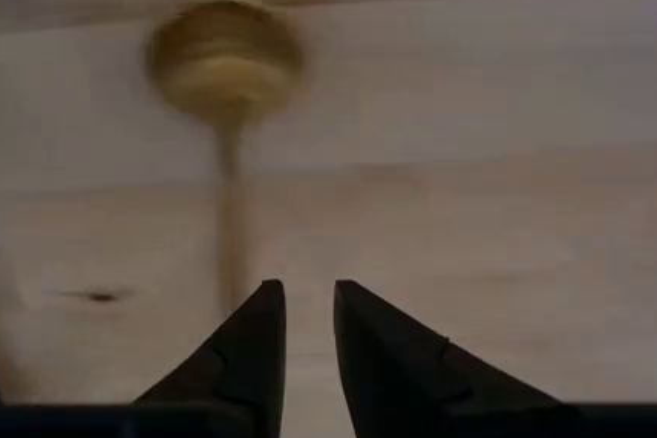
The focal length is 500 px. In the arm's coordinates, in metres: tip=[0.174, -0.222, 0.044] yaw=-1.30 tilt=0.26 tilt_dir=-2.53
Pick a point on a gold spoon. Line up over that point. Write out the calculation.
Gold spoon: at (227, 65)
Spot straight below the gripper: (280, 174)
Gap right in the picture ≈ -0.016 m
Gap up in the picture ≈ 0.038 m
Picture right, in the arm's axes = (cos(yaw), sin(yaw)) = (cos(-1.30), sin(-1.30)) = (0.267, -0.964)
Picture up, in the arm's axes = (-sin(yaw), cos(yaw)) = (0.964, 0.267)
Move = gap right × picture right + gap up × picture up = -0.016 × (0.267, -0.964) + 0.038 × (0.964, 0.267) = (0.032, 0.026) m
Goal = tip + move = (0.174, -0.222) + (0.032, 0.026) = (0.206, -0.196) m
Length of the move = √(0.032² + 0.026²) = 0.041 m
Already lined up (within 0.02 m)? 0.041 ≥ 0.02, so no
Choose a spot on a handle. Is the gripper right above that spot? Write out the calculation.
Handle: at (230, 218)
Spot straight below the gripper: (280, 174)
Gap right in the picture ≈ -0.017 m
Gap up in the picture ≈ -0.017 m
Picture right, in the arm's axes = (cos(yaw), sin(yaw)) = (cos(-1.30), sin(-1.30)) = (0.267, -0.964)
Picture up, in the arm's axes = (-sin(yaw), cos(yaw)) = (0.964, 0.267)
Move = gap right × picture right + gap up × picture up = -0.017 × (0.267, -0.964) + (-0.017) × (0.964, 0.267) = (-0.021, 0.012) m
Goal = tip + move = (0.174, -0.222) + (-0.021, 0.012) = (0.153, -0.210) m
Length of the move = √((-0.021)² + 0.012²) = 0.024 m
Lined up (within 0.02 m)? 0.024 ≥ 0.02, so no
